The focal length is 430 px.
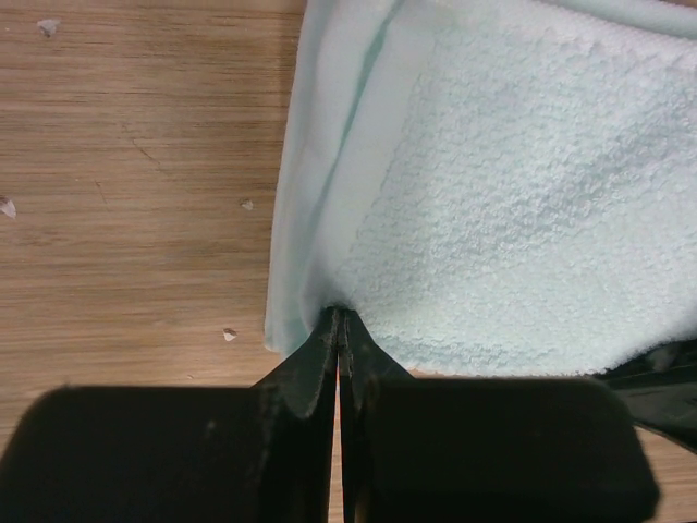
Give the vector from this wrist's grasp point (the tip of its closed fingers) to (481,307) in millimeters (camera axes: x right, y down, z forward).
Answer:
(50, -3, 1)

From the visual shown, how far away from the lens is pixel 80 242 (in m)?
0.13

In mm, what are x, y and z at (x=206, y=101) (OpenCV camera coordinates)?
(-36, -41, 108)

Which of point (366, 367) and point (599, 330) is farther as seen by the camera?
point (599, 330)

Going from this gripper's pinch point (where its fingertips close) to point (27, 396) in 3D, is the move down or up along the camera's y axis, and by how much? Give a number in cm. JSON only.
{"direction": "down", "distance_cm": 3.2}

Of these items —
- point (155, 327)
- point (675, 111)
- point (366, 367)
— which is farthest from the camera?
point (155, 327)

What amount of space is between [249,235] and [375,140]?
0.157 ft

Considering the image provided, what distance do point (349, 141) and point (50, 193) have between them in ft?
0.27

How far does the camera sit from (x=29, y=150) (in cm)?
11.0

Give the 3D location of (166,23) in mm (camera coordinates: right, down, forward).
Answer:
(-42, -55, 97)

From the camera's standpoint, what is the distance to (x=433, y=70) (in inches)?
4.14

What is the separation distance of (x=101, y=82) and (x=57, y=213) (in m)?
0.04

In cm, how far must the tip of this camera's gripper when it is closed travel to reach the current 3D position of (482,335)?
5.5

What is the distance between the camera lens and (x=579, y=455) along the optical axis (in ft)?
0.10

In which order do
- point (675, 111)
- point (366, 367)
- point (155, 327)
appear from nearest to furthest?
point (366, 367) < point (675, 111) < point (155, 327)

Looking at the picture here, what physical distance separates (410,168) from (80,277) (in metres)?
0.11

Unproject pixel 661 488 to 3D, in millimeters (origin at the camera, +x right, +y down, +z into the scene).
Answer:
(204, 147, 277)

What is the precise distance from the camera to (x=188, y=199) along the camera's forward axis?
123 millimetres

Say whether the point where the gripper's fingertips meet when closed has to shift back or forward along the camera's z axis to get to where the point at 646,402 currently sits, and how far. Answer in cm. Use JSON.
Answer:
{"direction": "forward", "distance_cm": 2.3}

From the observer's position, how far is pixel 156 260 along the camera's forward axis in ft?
0.44

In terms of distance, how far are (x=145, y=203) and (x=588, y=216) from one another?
132 millimetres

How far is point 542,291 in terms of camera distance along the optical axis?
0.15m

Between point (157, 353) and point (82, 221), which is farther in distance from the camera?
point (157, 353)

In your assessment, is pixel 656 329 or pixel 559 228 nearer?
pixel 559 228

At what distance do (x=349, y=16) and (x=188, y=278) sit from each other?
90 mm

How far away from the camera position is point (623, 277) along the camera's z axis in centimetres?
14.6

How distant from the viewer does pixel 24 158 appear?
111 mm
